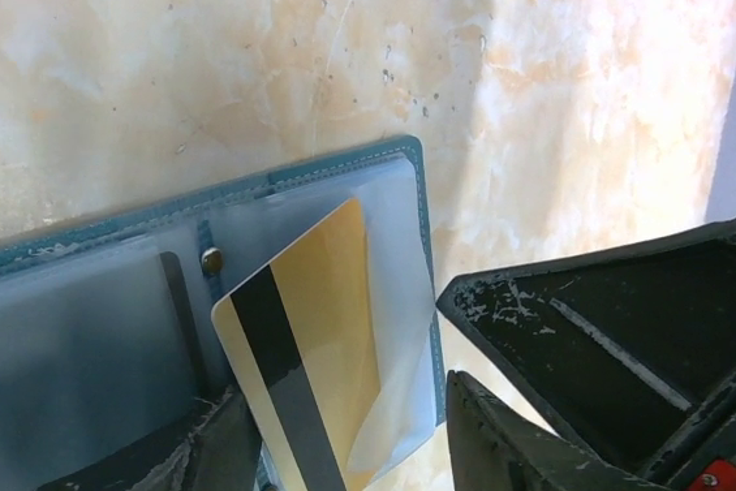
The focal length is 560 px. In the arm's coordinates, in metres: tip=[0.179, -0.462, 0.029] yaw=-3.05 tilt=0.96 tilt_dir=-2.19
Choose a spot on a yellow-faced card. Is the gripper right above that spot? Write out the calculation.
Yellow-faced card: at (292, 318)
Going straight down, the gripper lands at: (334, 379)
Error right in the picture ≈ -0.017 m
Error up in the picture ≈ 0.021 m
Picture right, in the arm's axes = (cos(yaw), sin(yaw)) = (cos(-3.05), sin(-3.05)) = (-0.996, -0.091)
Picture up, in the arm's axes = (-sin(yaw), cos(yaw)) = (0.091, -0.996)
Move = error right × picture right + error up × picture up = -0.017 × (-0.996, -0.091) + 0.021 × (0.091, -0.996) = (0.019, -0.019) m
New position = tip + move = (0.179, -0.462) + (0.019, -0.019) = (0.198, -0.481) m
Distance to move = √(0.019² + (-0.019)²) = 0.027 m
Lined up (within 0.02 m)? 0.027 ≥ 0.02, so no
